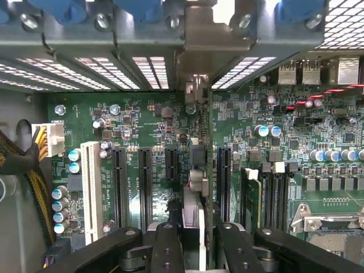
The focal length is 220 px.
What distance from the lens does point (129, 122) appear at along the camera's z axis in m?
0.173

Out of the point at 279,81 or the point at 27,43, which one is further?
the point at 279,81

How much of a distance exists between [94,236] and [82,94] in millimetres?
108

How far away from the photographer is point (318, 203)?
183mm

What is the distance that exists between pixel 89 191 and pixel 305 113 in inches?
6.96

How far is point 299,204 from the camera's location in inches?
7.17

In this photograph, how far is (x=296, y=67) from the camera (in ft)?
0.525

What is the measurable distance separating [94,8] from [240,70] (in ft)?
0.212

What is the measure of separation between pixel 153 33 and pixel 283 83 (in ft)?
0.411

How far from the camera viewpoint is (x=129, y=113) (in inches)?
6.81

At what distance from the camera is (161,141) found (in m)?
0.175

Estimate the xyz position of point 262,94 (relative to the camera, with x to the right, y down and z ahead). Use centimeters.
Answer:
(6.3, -3.5, 17.4)

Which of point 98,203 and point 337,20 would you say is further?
point 98,203

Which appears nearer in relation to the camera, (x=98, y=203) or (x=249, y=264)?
(x=249, y=264)

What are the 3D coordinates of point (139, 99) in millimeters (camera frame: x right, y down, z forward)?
(-32, -31, 173)

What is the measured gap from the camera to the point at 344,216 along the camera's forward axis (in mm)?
180

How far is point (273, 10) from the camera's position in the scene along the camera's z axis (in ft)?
0.209
